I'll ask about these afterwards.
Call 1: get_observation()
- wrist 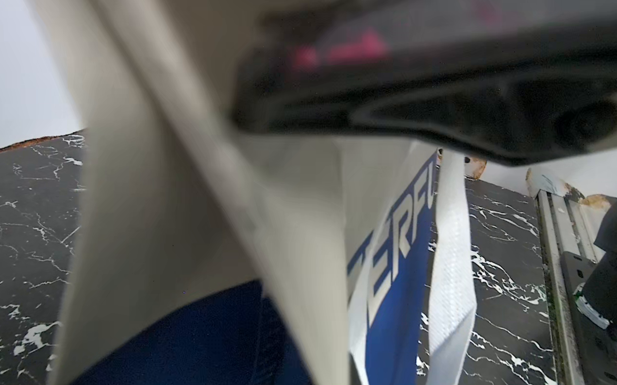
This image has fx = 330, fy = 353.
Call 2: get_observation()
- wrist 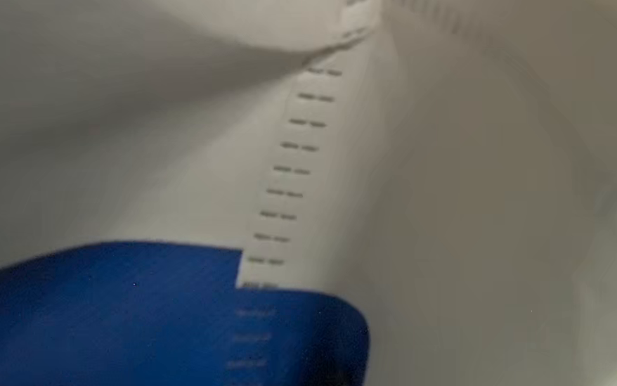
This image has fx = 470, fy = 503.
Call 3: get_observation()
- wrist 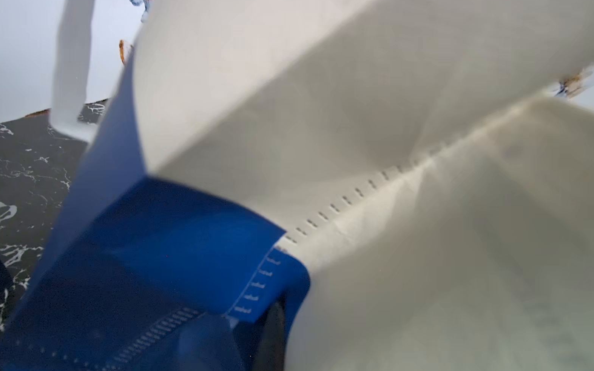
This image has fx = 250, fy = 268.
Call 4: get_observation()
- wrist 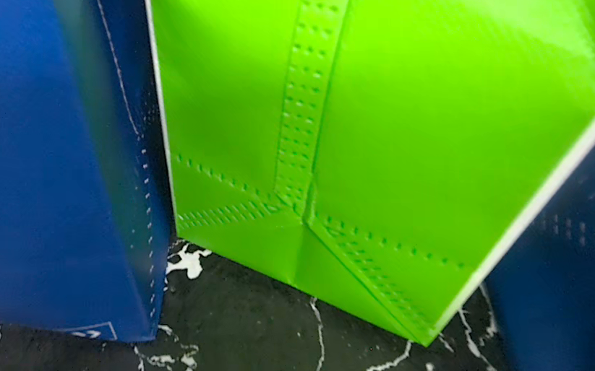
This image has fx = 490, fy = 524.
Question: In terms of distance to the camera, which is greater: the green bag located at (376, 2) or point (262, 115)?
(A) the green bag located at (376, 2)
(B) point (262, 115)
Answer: B

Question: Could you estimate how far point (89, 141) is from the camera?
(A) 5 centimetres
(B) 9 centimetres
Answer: B

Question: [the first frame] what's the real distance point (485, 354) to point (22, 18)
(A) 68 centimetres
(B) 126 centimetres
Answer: A

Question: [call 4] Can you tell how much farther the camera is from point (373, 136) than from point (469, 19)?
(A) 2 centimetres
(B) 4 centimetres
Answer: A

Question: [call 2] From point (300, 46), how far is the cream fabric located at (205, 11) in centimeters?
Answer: 1 centimetre

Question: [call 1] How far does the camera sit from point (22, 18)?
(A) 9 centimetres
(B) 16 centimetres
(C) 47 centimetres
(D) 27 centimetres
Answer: C

